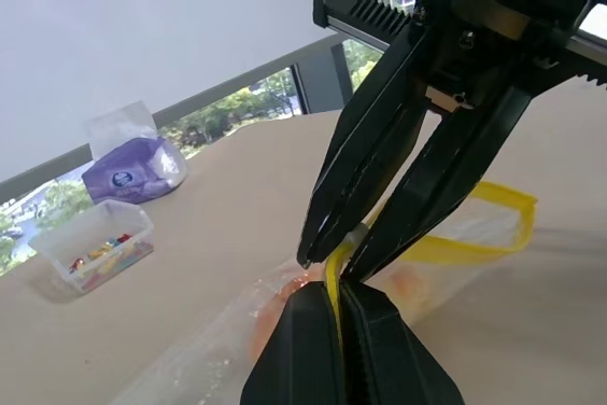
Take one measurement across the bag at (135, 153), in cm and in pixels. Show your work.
Physical size ≈ 10.9 cm
Edges: (82, 175), (168, 141)
Size in the image = sqrt((168 - 82)^2 + (175 - 141)^2) = 92 px
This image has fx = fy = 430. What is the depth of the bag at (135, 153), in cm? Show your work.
Depth = focal length * physical size / size in the image = 430 * 10.9 / 92 = 50.9 cm
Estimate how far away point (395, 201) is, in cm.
10.4
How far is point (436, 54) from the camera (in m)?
0.112
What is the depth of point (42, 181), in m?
0.710
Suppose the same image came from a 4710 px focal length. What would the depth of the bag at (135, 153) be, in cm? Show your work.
Depth = focal length * physical size / size in the image = 4710 * 10.9 / 92 = 558.0 cm
